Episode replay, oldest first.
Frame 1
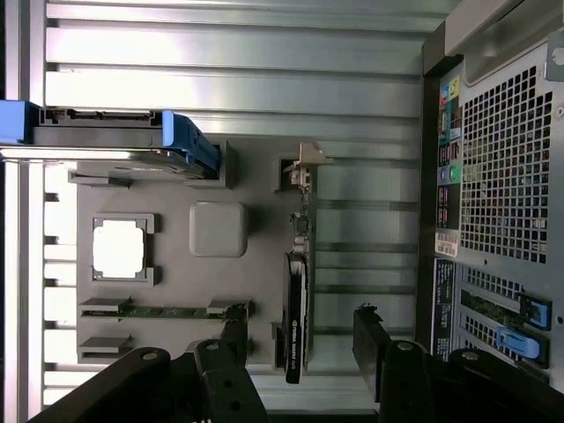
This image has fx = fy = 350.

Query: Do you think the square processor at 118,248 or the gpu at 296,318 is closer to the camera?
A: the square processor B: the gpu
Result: B: the gpu
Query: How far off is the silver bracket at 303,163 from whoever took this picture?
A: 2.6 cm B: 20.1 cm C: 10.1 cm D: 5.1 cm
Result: B: 20.1 cm
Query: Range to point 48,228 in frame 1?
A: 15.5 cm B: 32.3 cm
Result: B: 32.3 cm
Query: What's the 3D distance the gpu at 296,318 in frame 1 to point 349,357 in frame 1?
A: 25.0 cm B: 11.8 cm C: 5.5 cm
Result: B: 11.8 cm
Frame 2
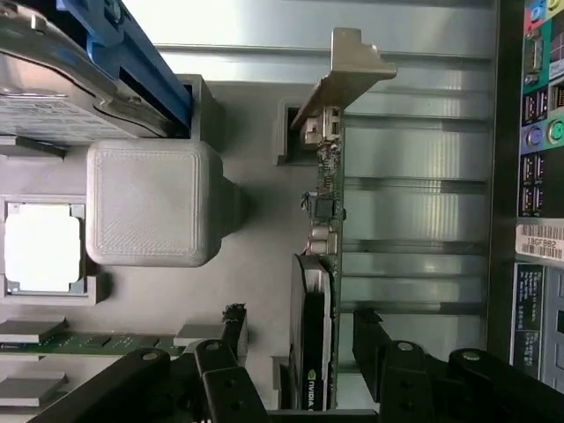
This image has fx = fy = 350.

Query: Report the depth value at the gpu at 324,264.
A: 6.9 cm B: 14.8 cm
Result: B: 14.8 cm
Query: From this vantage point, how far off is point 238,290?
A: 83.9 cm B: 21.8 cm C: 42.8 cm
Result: B: 21.8 cm
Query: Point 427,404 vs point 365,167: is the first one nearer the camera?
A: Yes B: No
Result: A: Yes
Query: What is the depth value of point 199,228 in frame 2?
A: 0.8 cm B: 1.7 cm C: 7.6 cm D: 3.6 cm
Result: C: 7.6 cm
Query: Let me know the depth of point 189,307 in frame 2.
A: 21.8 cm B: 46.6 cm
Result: A: 21.8 cm
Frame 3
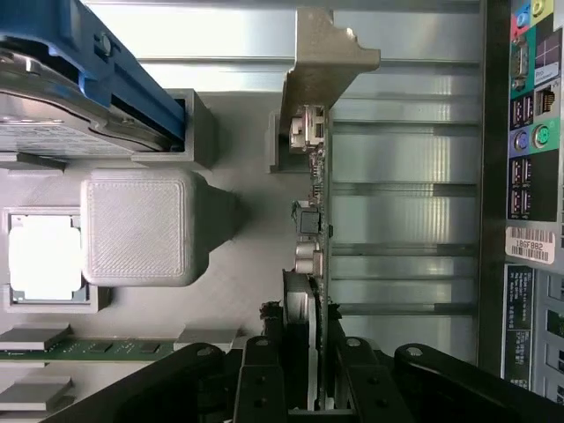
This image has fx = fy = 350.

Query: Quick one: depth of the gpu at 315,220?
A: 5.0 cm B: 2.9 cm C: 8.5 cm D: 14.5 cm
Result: D: 14.5 cm
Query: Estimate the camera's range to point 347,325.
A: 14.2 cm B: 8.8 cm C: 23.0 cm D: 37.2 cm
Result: C: 23.0 cm
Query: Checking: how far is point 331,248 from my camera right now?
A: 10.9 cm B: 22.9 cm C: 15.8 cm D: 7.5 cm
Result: B: 22.9 cm
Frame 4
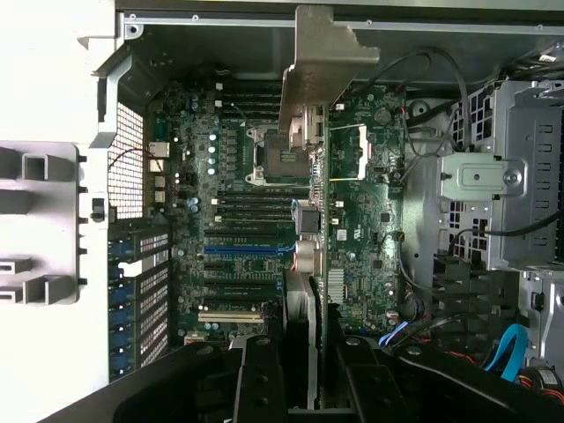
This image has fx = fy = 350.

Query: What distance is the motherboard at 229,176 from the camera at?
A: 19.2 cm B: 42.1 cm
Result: B: 42.1 cm
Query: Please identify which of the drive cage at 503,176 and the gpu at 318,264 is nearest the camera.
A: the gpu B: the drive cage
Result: A: the gpu
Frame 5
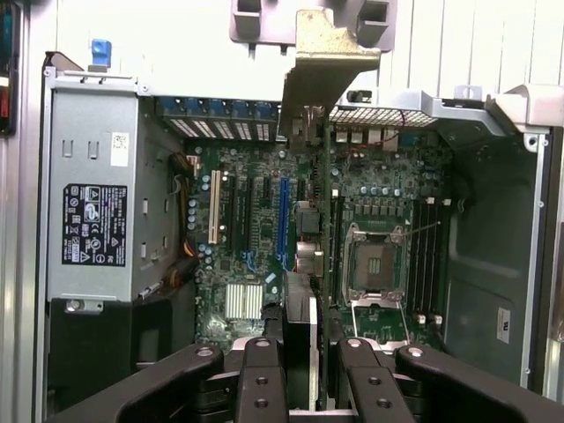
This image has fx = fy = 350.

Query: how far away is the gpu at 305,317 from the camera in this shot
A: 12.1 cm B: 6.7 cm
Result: A: 12.1 cm
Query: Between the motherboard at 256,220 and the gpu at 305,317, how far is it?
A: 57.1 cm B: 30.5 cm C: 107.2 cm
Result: B: 30.5 cm
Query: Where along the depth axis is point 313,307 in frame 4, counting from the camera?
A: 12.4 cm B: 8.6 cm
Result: A: 12.4 cm
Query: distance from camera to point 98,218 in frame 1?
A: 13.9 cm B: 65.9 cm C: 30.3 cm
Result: C: 30.3 cm
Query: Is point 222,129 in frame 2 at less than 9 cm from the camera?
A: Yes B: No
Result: B: No
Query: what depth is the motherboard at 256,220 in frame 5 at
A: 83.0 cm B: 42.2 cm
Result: B: 42.2 cm
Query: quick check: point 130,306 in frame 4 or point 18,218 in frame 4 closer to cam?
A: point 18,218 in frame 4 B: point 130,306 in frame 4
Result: B: point 130,306 in frame 4
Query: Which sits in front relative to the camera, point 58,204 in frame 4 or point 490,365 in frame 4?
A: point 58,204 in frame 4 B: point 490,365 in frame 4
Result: B: point 490,365 in frame 4
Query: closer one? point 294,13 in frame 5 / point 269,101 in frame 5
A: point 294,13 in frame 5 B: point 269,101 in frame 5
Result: B: point 269,101 in frame 5
